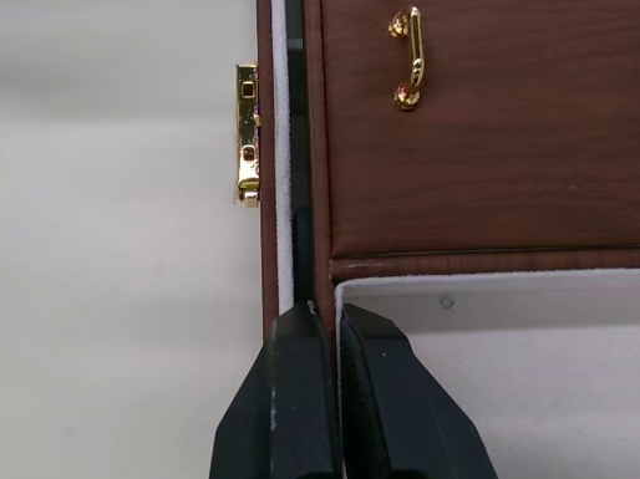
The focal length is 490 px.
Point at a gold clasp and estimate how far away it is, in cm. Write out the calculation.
Position in the image: (248, 183)
Edges: (247, 64), (247, 205)
Apparent size = 205 - 64 = 141 px
Actual size ~ 3.2 cm
Distance = focal length * actual size / apparent size = 490 * 3.2 / 141 = 11.1 cm
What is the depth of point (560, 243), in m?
0.09
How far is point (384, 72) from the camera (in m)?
0.10
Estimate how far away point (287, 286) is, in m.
0.10
